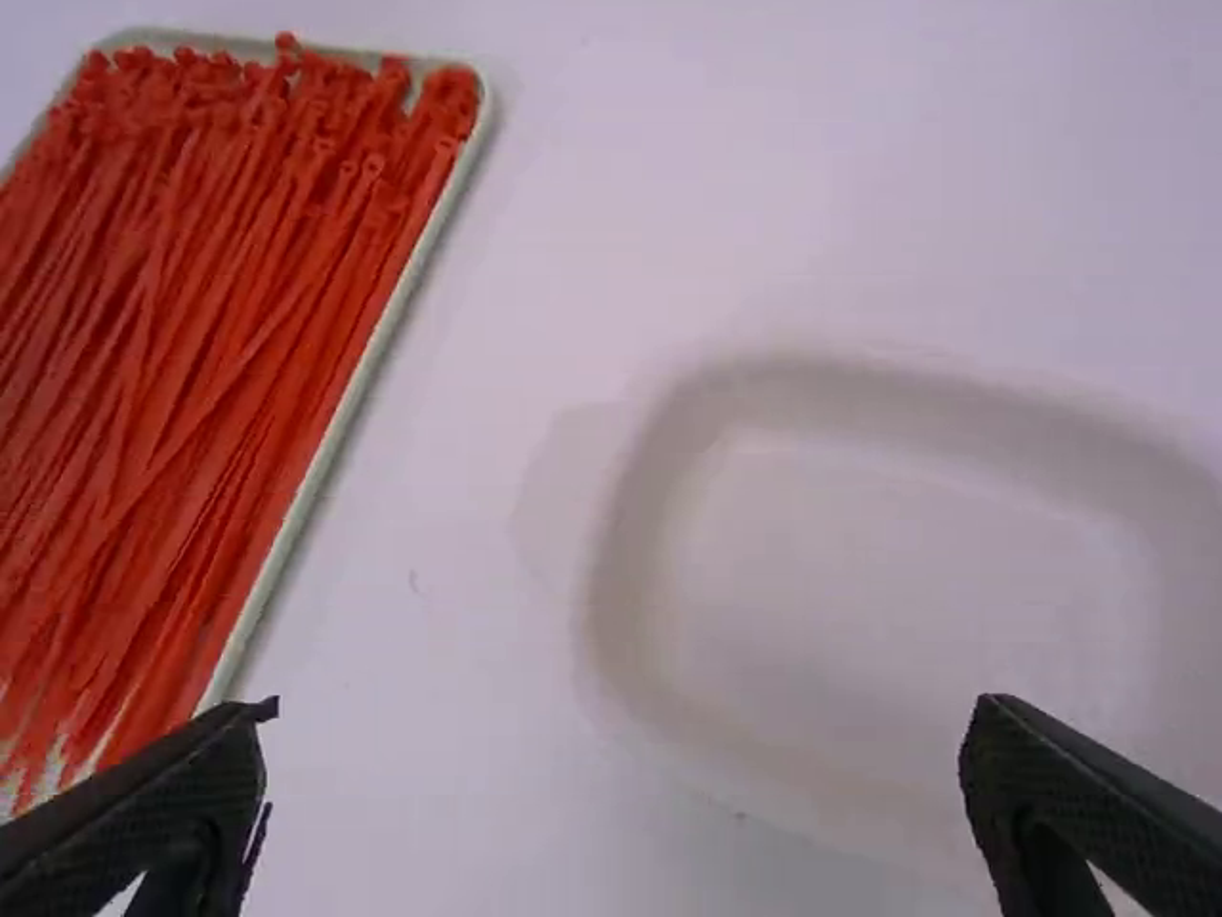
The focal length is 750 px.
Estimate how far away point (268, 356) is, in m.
0.32
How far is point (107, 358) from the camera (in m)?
0.33
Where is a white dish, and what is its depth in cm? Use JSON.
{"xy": [846, 545], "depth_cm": 25.7}
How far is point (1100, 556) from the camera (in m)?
0.24
